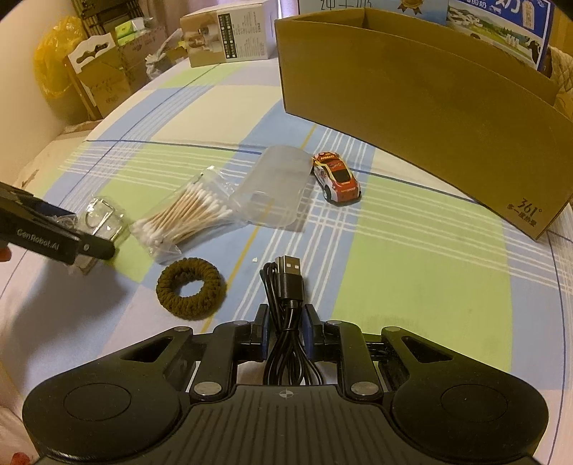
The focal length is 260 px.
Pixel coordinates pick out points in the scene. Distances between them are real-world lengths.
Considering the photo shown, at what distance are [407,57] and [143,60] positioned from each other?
3.955 feet

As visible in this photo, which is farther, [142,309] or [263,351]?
[142,309]

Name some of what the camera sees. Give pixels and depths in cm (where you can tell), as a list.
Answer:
- whole toy car [337,178]: 21.8 cm
- lid [276,190]: 23.5 cm
- packet [104,218]: 22.4 cm
- black USB cable [287,304]
- hair tie [192,288]
- big cardboard box [423,107]: 19.2 cm

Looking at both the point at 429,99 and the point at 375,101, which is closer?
the point at 429,99

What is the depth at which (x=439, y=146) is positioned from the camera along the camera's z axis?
0.209 meters

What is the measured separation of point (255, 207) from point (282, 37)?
0.194 meters

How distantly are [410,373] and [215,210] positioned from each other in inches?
7.54

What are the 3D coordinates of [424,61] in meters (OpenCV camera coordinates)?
(0.112, -0.151, 0.156)

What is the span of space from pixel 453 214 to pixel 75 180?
48.1 centimetres

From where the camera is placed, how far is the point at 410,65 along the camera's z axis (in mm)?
168

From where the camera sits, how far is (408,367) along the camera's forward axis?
0.208 feet

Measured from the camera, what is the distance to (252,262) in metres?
0.200

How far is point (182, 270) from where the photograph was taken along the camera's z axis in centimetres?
18.7

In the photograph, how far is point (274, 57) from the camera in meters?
0.467

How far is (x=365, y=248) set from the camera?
0.655ft

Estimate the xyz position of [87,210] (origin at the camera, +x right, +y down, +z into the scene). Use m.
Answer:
(-0.220, -0.041, 0.235)

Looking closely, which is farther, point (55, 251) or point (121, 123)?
point (121, 123)

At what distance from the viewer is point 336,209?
223 mm
